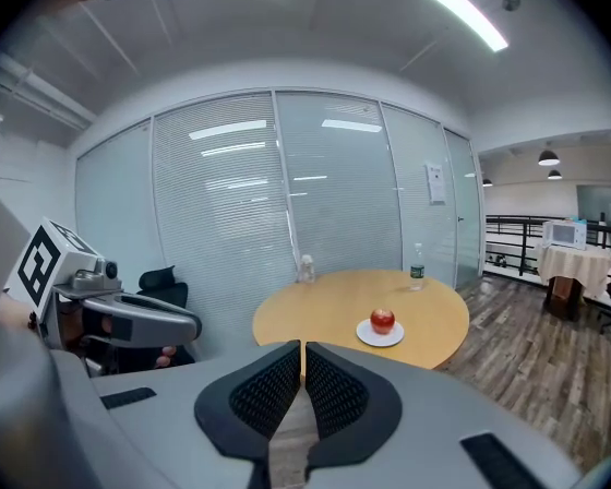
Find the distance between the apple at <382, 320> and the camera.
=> Roughly 43.5 cm.
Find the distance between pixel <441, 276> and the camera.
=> Roughly 173.2 cm.
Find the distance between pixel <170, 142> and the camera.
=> Roughly 100.9 cm.
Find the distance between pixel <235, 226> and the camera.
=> Roughly 117.9 cm.
